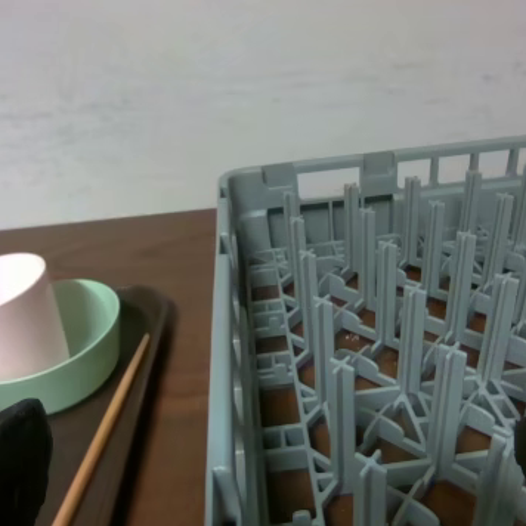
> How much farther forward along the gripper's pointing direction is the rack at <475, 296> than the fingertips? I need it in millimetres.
252 mm
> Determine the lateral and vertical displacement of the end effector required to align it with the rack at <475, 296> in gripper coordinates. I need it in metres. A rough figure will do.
right: 0.15 m, down: 0.10 m
